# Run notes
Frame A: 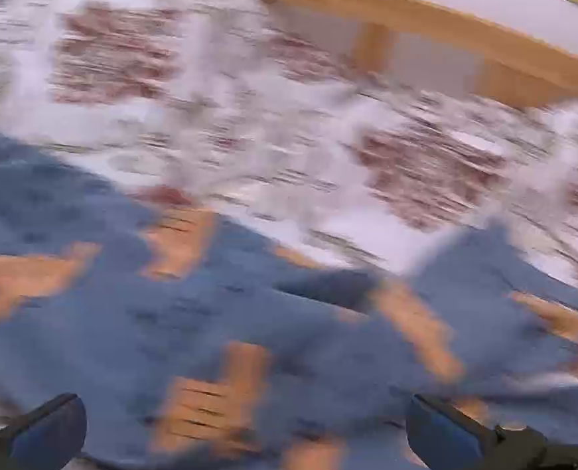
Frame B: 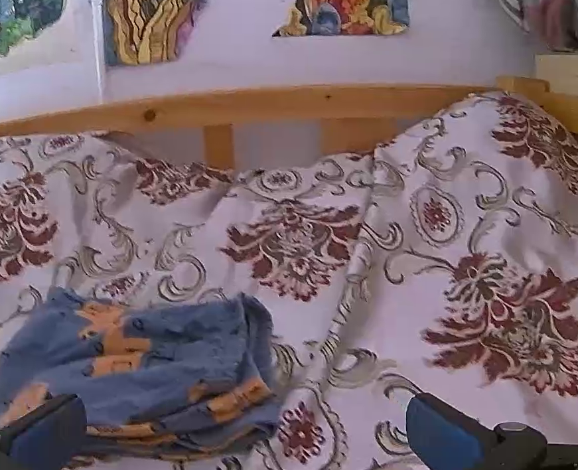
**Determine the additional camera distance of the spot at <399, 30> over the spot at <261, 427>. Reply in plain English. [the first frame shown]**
The distance from the camera to the spot at <399, 30> exceeds that to the spot at <261, 427> by 47.2cm.

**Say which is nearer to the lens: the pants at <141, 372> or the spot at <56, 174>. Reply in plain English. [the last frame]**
In the depth comparison of the pants at <141, 372> and the spot at <56, 174>, the closer one is the pants at <141, 372>.

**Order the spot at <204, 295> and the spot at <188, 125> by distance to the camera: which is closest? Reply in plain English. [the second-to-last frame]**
Of the spot at <204, 295> and the spot at <188, 125>, the one in front from the camera's view is the spot at <204, 295>.

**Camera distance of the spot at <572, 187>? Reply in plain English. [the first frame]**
Relative to the camera, the spot at <572, 187> sits at a depth of 43.4cm.

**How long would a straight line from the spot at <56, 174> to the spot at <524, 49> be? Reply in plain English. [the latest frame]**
Taking depth into account, the spot at <56, 174> and the spot at <524, 49> are 81.4cm apart.

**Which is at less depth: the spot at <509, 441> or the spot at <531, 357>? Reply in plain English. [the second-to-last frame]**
Comparing the spot at <509, 441> and the spot at <531, 357>, the smaller distance from the camera belongs to the spot at <509, 441>.

